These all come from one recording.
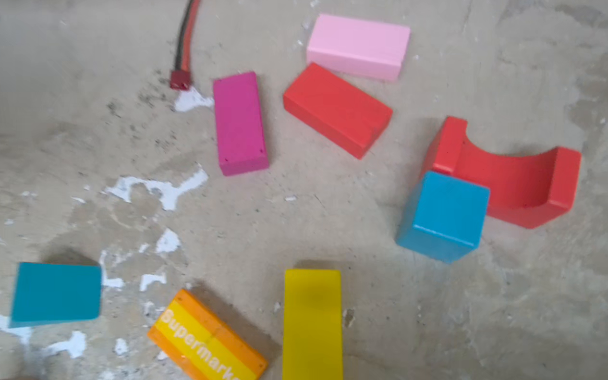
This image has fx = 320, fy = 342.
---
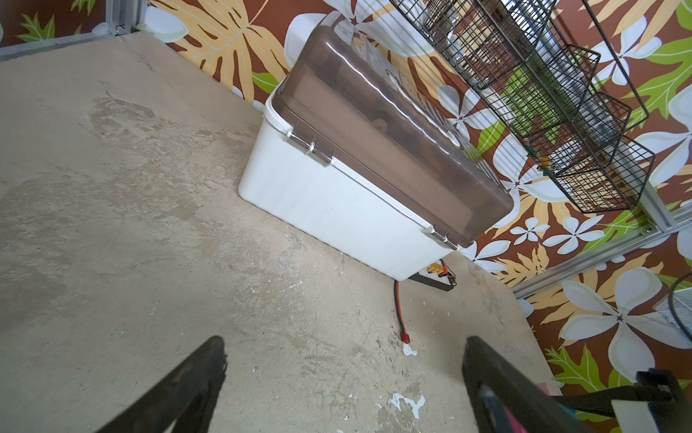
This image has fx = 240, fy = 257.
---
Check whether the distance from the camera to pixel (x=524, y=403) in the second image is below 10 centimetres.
yes

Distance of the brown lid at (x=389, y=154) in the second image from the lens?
approx. 27.3 centimetres

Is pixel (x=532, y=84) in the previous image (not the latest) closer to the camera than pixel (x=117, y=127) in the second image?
yes

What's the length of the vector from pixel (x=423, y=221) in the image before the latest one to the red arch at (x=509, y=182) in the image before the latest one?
approx. 5.7 centimetres

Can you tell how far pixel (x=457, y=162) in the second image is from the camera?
approx. 27.8 centimetres

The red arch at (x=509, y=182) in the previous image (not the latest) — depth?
approx. 18.3 centimetres

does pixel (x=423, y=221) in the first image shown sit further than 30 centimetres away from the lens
no

